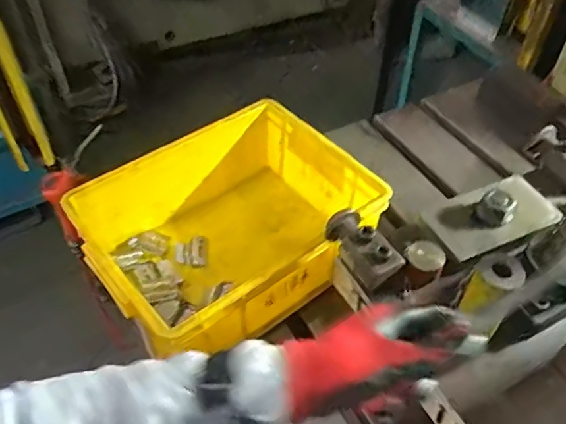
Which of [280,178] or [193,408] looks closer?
[193,408]

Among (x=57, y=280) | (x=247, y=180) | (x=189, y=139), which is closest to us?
(x=189, y=139)

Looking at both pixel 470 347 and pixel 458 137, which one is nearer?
pixel 470 347

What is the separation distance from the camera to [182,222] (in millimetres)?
793

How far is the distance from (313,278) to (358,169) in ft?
0.52

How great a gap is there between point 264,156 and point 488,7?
0.96 metres

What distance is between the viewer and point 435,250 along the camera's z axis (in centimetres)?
56.3

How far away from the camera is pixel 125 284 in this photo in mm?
590

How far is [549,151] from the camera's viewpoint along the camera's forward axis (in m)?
0.69

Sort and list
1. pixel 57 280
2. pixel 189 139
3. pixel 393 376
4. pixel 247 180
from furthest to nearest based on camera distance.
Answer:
pixel 57 280, pixel 247 180, pixel 189 139, pixel 393 376

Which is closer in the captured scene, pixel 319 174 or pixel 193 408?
pixel 193 408

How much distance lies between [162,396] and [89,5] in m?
2.50

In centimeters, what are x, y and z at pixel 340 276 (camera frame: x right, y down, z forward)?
(6.6, 7.4, 60.3)

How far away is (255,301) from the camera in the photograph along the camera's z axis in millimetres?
638

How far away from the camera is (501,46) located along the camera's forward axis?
142.6 cm

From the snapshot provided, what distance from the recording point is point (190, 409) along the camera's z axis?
0.35 m

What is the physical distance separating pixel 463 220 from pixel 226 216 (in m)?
0.34

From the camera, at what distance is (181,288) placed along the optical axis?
0.71 m

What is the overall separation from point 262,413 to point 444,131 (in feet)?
2.20

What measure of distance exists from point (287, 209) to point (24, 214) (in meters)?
1.61

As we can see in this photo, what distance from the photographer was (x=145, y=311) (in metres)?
0.59

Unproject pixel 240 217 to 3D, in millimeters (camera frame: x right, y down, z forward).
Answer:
(-63, 8, 792)

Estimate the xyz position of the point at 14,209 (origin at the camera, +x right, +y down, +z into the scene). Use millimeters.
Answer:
(-1036, -9, 2040)
